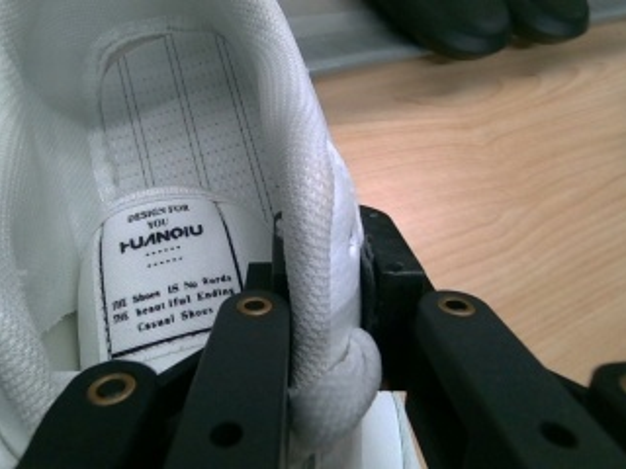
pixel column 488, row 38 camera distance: 283 millimetres.
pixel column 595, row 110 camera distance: 355 millimetres.
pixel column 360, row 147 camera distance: 260 millimetres.
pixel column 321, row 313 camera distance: 75 millimetres.
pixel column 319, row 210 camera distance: 79 millimetres.
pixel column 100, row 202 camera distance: 136 millimetres.
